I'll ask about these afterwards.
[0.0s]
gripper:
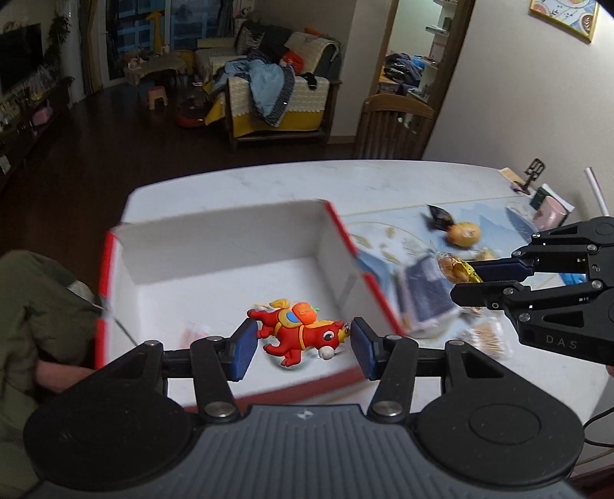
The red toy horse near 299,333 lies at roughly 5.6 inches from the camera.
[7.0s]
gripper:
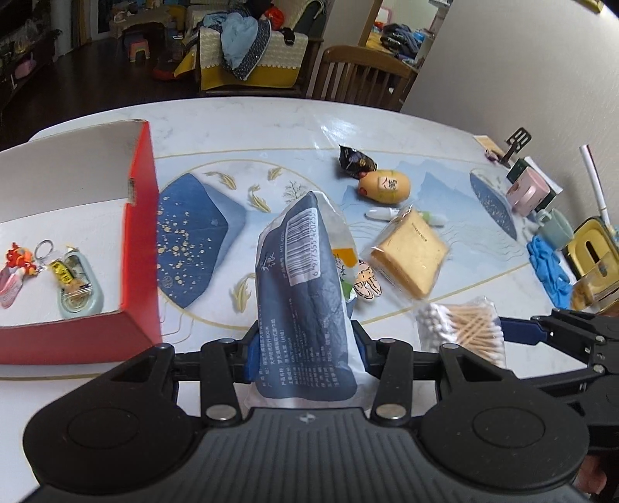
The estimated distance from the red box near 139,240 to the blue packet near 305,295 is 6.4 inches.
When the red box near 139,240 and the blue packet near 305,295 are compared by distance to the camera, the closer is the blue packet.
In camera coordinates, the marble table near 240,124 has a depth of 17.4 inches.
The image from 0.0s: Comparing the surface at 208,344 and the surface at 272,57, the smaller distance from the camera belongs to the surface at 208,344.
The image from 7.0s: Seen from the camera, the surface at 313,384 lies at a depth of 3.9 inches.
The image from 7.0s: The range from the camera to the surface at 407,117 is 25.2 inches.
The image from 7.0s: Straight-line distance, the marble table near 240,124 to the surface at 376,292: 13.9 inches.
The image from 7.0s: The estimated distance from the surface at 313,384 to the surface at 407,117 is 28.3 inches.
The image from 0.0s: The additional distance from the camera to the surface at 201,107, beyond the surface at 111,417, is 85.7 inches.
